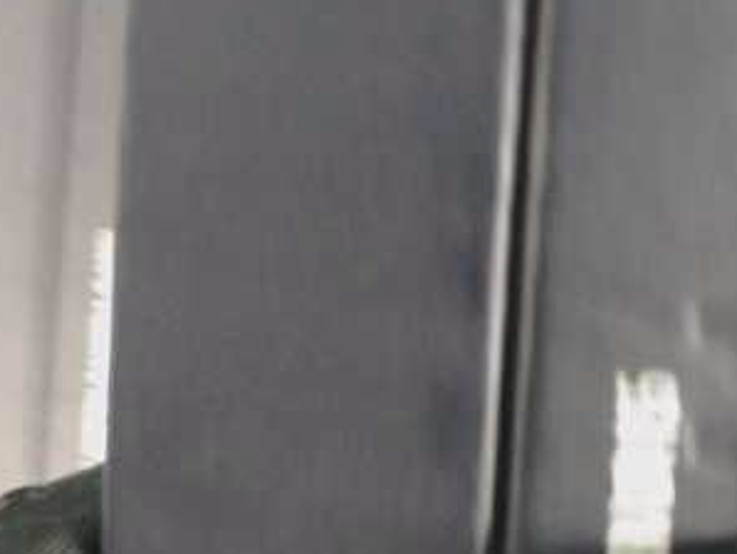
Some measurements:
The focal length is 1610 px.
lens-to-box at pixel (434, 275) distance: 104 mm
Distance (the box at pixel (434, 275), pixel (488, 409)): 9 mm
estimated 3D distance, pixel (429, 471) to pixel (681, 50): 31 mm
